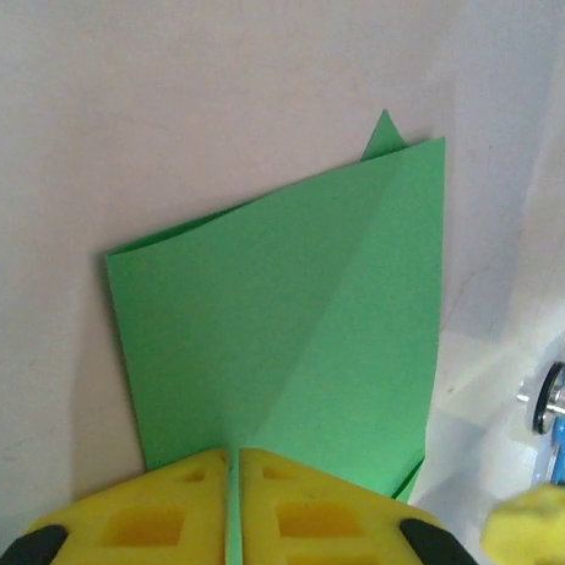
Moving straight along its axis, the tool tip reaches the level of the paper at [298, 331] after 0.018 meters.
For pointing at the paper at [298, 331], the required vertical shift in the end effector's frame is up.
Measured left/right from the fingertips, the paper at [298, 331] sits 0.014 meters right.
